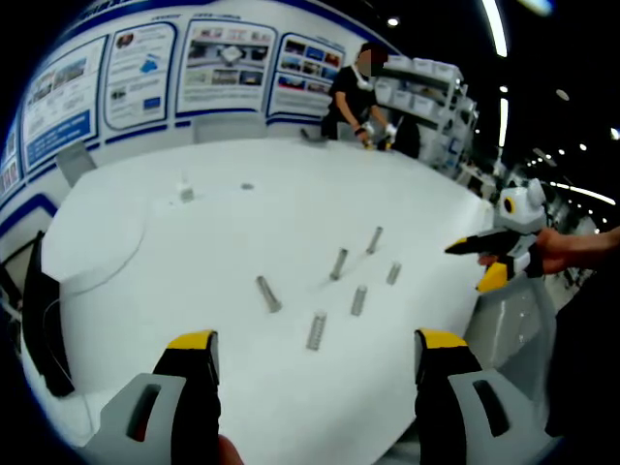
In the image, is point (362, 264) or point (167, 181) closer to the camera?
point (362, 264)

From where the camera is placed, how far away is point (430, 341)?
8.0cm

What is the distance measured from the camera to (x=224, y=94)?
61.19 inches

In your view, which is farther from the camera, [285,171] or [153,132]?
[153,132]

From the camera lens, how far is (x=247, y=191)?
0.511 metres

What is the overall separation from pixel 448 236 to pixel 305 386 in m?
0.579

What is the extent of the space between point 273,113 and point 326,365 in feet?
8.103

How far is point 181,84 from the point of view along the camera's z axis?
1.209 meters

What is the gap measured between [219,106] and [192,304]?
6.957 ft

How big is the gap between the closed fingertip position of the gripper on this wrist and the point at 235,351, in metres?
0.152

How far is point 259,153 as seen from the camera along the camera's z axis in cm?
79.3

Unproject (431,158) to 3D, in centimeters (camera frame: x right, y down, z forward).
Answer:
(148.5, -99.0, 214.3)

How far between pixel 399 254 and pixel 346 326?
0.230m

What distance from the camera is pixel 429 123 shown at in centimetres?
199.4

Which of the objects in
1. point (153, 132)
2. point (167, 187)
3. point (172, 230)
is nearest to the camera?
point (172, 230)

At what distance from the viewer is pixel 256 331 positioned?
232 millimetres

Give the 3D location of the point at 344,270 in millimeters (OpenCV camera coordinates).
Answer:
(54, 58, 351)

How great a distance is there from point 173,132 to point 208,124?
3.793 feet

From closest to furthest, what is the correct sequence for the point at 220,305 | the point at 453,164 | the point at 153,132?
the point at 220,305
the point at 153,132
the point at 453,164

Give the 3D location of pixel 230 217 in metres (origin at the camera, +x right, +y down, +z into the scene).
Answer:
(-0.175, -0.041, 0.407)

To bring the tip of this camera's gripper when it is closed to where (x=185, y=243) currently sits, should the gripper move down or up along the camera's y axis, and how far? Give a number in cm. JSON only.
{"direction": "up", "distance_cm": 4.7}

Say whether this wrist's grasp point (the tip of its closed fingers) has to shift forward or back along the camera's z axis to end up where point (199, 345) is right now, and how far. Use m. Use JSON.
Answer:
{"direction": "back", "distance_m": 0.038}

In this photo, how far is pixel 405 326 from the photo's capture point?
27.4cm

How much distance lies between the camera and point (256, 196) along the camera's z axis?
497 millimetres

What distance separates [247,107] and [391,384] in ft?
7.853

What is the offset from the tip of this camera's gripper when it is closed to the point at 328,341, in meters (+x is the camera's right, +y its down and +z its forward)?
(0.017, 0.076, 0.125)
